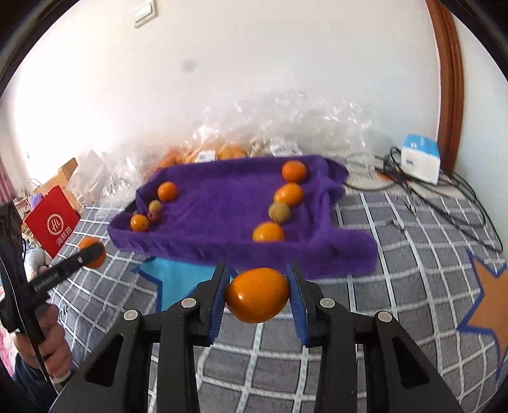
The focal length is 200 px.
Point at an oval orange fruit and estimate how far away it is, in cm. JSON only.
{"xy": [269, 231], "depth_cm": 20.5}
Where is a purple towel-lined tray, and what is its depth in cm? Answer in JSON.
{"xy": [224, 198], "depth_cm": 31.5}
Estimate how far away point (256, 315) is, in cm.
9.2
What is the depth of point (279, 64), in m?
0.351
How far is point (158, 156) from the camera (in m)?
0.442
